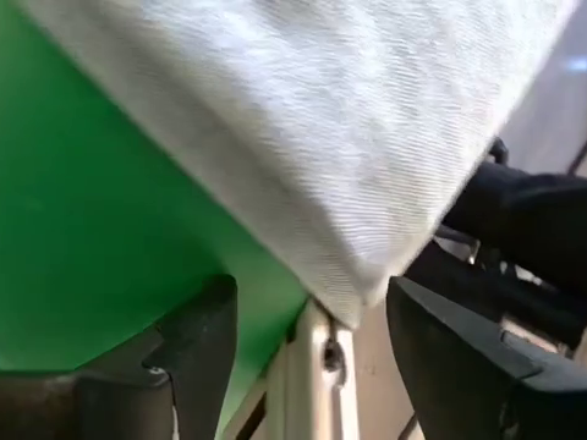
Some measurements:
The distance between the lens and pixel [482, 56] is 0.118 m.
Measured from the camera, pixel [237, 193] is 0.093 m away.
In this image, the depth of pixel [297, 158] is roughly 0.089 m.
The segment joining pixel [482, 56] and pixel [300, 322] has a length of 0.094 m.
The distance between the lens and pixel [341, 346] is 0.118 m.
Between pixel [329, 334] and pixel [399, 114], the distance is 0.065 m.
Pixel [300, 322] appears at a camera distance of 0.122 m.
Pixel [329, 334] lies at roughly 0.119 m from the camera.
